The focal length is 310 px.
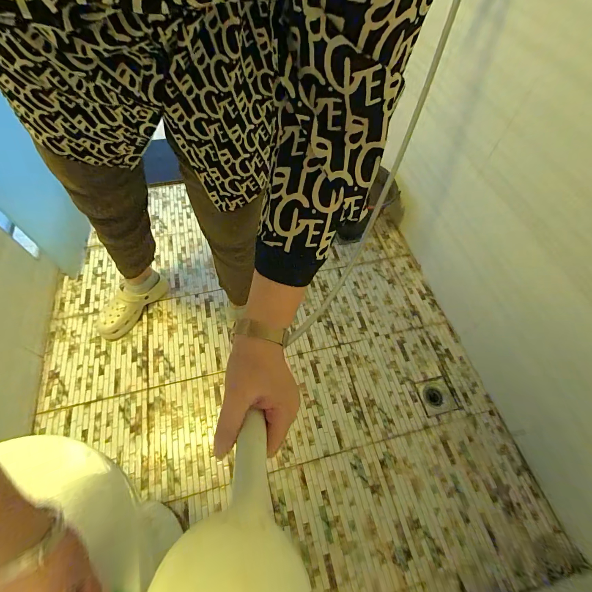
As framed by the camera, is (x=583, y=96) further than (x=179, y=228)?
No

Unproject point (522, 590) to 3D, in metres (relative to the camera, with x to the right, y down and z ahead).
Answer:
(0.538, 0.698, 0.728)

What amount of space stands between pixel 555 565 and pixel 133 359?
124.5cm

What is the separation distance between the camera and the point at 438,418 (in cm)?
90.1

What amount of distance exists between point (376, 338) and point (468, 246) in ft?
1.373

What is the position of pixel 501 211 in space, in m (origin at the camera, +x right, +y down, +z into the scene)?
(0.564, -0.232, 0.843)

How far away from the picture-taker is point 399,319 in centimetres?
106.3

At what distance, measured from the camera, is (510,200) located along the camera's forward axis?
0.823 m

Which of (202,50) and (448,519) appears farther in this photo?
(448,519)

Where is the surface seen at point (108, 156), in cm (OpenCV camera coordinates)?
(-31.7, -23.6, 51.9)

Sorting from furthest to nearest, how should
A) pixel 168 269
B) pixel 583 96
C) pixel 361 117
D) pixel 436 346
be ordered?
1. pixel 168 269
2. pixel 436 346
3. pixel 583 96
4. pixel 361 117

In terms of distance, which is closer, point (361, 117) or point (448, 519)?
point (361, 117)

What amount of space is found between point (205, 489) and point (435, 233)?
107.7 centimetres

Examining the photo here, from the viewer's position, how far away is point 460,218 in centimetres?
97.7

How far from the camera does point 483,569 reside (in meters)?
0.737

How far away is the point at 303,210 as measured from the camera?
0.903 ft

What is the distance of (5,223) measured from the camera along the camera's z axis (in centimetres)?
86.2

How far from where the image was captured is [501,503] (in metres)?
0.804

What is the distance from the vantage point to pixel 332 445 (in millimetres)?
855

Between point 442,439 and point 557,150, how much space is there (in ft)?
2.595

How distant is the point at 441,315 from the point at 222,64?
0.981m

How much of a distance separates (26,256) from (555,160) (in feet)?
4.905

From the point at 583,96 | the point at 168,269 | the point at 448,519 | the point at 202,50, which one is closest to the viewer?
the point at 202,50
